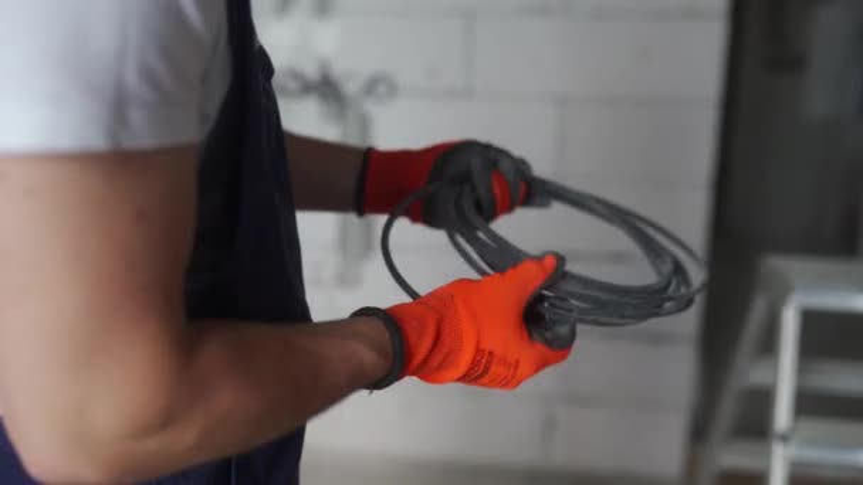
Is the coiled electrical cable at (571, 284) nearer the camera than pixel (161, 217) is? (Y/N)
N

From this vantage point, how far off is the orange work glove at (471, 329)?
125.6 cm, roughly.

Say the depth of pixel (508, 168).
The camera is 154.5 cm from pixel (508, 168).

Find the distance between pixel (47, 278) and the camera.
I'd estimate 97.2 cm.

Please tell me the depth of pixel (26, 404) as seen from the camera.
Its depth is about 100.4 cm.

